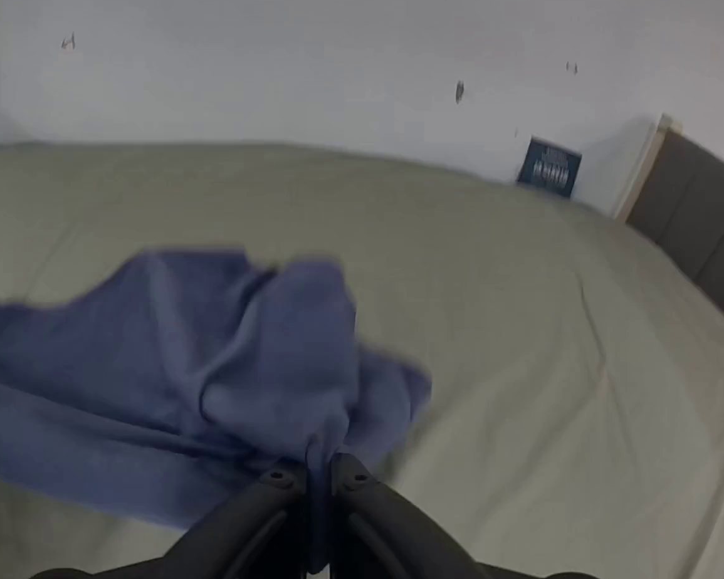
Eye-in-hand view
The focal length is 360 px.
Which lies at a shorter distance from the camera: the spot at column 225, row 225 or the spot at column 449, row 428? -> the spot at column 449, row 428
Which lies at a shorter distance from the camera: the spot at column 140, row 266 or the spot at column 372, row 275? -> the spot at column 140, row 266
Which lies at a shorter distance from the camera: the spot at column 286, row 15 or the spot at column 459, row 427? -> the spot at column 459, row 427
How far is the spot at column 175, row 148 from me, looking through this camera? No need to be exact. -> 615 millimeters
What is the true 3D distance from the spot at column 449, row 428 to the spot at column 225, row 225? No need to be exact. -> 342 millimeters
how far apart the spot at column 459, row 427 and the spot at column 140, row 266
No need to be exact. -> 290 millimeters
